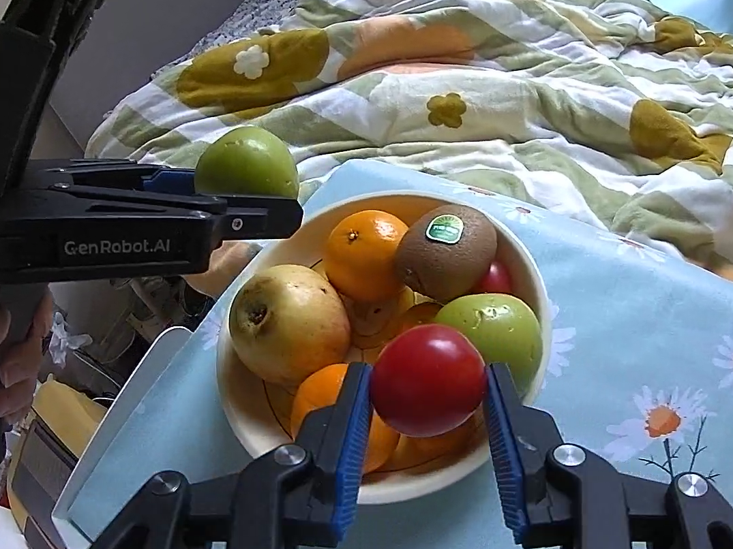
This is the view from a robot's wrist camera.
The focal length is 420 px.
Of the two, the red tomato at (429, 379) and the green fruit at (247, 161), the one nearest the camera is the red tomato.
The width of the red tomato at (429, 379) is 3.3 cm.
